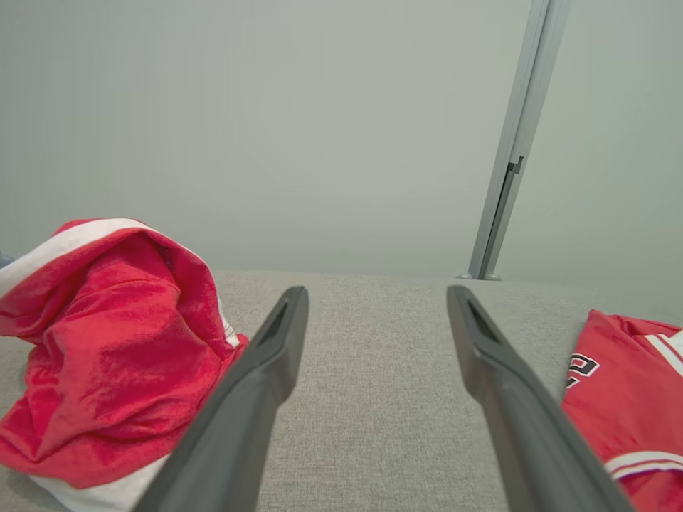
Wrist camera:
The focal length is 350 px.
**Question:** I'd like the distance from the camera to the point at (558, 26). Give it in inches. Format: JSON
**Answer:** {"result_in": 22.4}

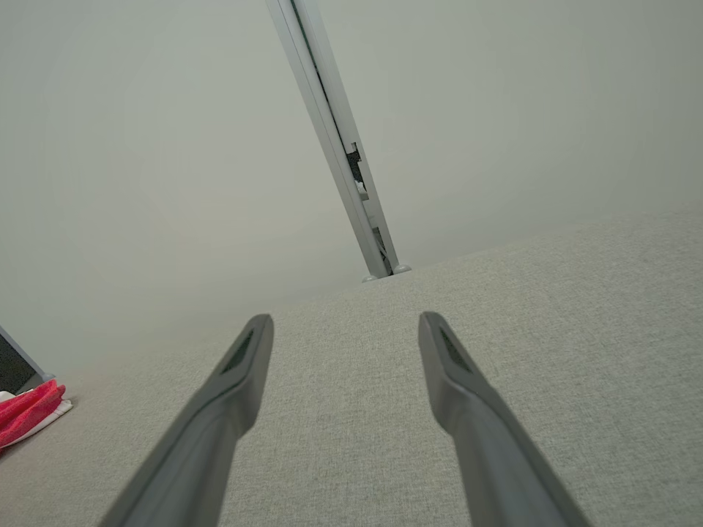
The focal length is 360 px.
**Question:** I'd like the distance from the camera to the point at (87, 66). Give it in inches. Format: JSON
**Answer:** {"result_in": 24.8}

